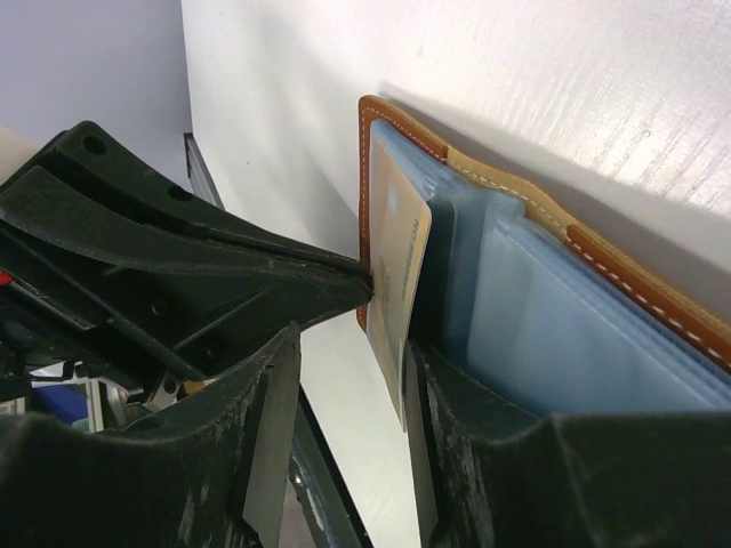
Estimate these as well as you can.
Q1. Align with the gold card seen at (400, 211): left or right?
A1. The gold card seen at (400, 211)? right.

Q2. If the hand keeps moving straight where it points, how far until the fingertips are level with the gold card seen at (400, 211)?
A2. Around 0.5 in to go.

